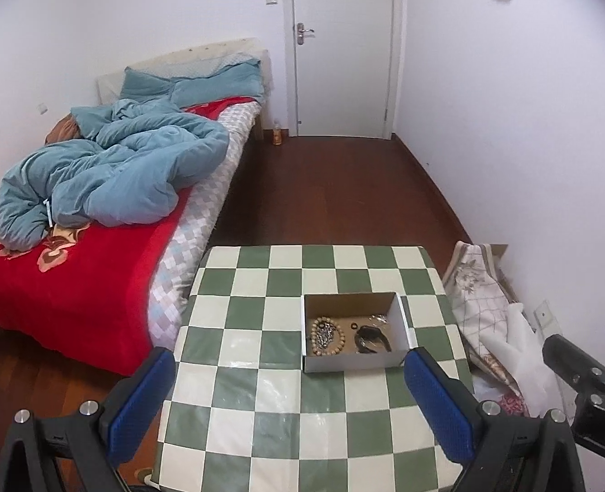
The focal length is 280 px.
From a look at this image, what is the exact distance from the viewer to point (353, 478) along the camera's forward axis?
0.31m

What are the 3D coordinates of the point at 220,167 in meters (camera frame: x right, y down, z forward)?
(-0.312, -0.304, 1.003)

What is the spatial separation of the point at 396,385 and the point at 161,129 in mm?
978

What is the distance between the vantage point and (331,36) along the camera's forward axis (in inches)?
69.07

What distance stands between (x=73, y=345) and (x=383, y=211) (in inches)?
62.97

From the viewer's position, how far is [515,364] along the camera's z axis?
22.57 inches

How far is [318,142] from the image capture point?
2.30m

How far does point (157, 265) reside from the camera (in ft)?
1.91

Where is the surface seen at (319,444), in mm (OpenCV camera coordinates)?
(30, 308, 352)

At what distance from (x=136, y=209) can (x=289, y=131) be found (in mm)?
2012

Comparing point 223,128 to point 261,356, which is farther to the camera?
point 223,128

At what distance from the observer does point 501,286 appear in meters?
0.87

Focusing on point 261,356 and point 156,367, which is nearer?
point 156,367

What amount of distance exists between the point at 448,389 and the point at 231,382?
1.427 ft

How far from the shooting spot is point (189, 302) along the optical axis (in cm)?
55.1

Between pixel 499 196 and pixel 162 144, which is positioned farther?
pixel 499 196

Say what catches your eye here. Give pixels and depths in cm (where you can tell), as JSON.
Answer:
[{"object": "wooden bead bracelet", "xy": [326, 337]}, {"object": "black band", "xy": [370, 338]}, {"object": "white door", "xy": [341, 46], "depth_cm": 181.6}, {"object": "blue duvet", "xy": [115, 177], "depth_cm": 63.1}, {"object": "green-and-white checkered table", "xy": [269, 395], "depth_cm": 41.5}, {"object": "small open cardboard box", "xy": [353, 363], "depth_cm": 42.2}]

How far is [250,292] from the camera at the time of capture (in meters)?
0.57
